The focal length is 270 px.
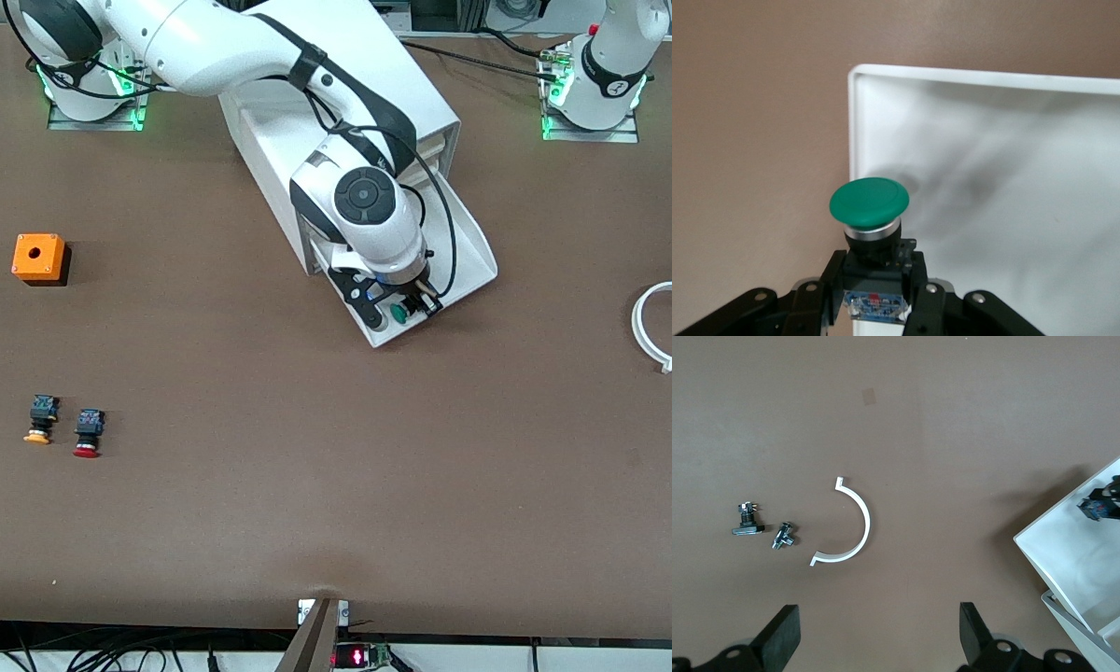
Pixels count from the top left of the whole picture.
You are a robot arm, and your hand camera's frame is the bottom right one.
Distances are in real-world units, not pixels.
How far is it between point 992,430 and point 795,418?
1.283 ft

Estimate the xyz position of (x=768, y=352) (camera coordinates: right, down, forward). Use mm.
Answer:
(-244, -292, 508)

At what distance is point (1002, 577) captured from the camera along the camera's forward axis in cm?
59.3

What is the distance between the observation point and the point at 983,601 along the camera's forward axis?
60.1 centimetres

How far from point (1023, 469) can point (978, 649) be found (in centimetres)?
51.3

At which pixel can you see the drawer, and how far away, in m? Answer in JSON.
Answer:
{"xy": [1071, 560], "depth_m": 0.504}

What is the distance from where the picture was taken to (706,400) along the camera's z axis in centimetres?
51.9

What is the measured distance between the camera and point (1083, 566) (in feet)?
1.666

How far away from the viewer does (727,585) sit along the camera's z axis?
0.581 m

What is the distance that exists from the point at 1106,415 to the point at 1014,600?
427 mm

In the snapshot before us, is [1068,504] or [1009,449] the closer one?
[1068,504]

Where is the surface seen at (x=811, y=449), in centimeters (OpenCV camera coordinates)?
(-17.4, -11.4, 53.9)

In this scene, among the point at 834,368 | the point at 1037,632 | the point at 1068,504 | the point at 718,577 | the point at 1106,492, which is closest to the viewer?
the point at 1106,492

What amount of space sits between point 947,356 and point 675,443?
55.8cm

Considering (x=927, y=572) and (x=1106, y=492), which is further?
(x=927, y=572)

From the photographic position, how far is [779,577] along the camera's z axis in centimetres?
58.1

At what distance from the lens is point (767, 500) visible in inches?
21.78

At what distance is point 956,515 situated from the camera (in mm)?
568
